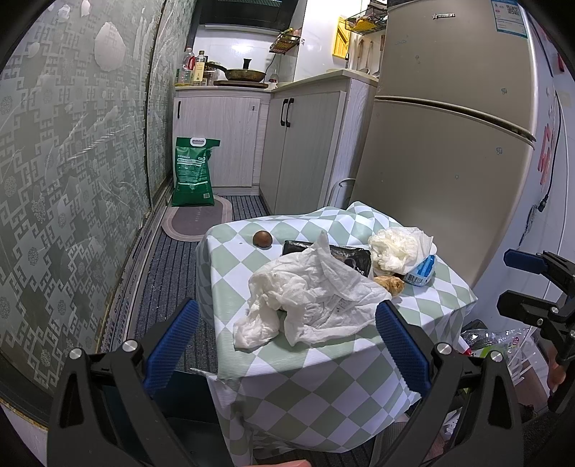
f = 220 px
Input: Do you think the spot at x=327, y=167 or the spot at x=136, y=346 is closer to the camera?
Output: The spot at x=136, y=346
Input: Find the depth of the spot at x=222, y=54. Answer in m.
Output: 1.201 metres
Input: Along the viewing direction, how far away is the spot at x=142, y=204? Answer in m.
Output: 0.752 metres
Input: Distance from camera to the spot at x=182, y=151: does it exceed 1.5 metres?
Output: No
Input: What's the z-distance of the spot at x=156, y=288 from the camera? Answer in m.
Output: 0.679 metres
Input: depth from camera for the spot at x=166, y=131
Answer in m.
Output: 1.115 metres
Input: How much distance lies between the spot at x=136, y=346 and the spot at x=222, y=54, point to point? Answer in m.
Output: 1.891 metres
